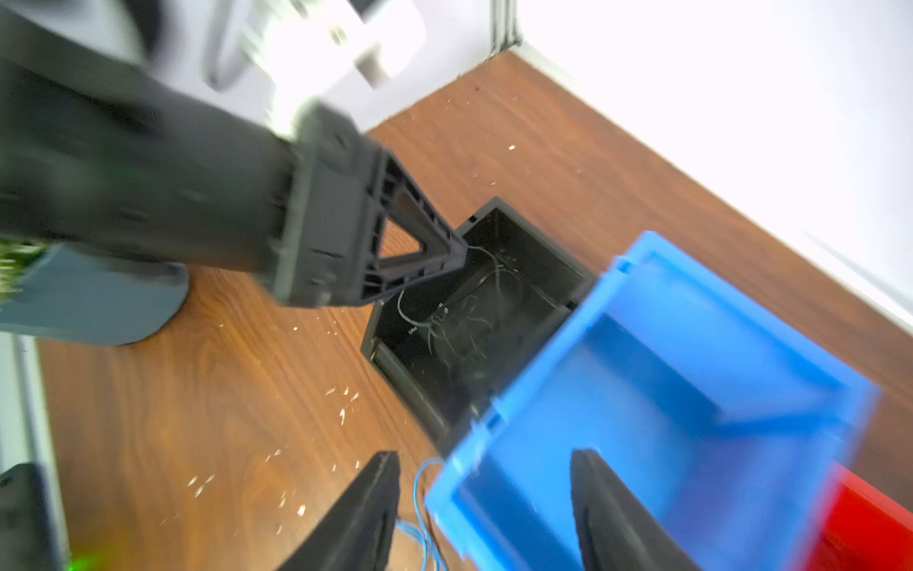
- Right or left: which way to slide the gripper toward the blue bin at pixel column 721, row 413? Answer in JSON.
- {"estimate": "right"}
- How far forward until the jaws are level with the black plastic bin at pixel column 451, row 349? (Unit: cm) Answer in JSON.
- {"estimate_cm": 20.4}
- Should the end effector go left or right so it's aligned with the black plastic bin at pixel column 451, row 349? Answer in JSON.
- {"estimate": "left"}
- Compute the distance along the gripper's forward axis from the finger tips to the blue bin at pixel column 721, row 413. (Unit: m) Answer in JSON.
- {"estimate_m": 0.139}
